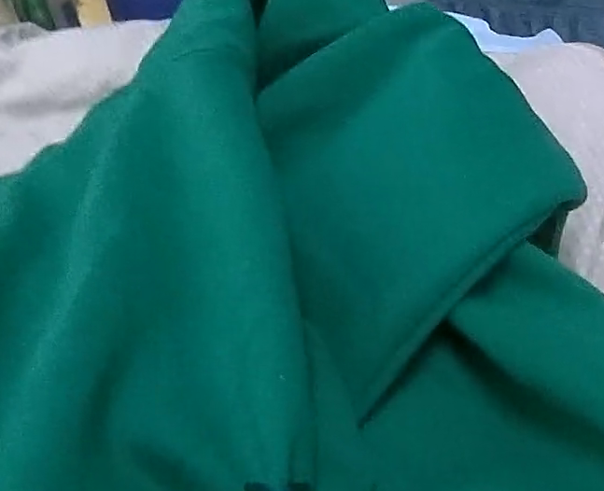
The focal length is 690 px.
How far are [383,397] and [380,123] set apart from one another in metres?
0.099

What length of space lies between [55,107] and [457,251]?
0.440 m

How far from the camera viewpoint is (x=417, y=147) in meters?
0.222

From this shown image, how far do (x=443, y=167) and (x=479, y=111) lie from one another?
0.101 ft

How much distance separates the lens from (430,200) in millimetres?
207

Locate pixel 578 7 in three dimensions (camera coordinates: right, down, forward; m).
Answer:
(0.496, -0.440, 1.119)

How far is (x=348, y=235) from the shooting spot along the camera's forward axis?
20.5cm

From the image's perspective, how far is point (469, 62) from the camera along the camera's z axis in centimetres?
24.8

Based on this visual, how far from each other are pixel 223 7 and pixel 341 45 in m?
0.059

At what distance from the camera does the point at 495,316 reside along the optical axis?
18.0 cm

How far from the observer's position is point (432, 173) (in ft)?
0.702

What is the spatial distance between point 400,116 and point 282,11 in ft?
0.267

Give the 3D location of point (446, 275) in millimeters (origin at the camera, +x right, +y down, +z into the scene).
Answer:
(40, 8, 189)

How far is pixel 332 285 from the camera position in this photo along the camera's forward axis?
0.640ft

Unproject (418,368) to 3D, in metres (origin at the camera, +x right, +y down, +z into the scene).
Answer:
(0.032, 0.033, 0.181)

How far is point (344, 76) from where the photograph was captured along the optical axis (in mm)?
244

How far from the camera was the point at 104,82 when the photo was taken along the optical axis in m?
0.528
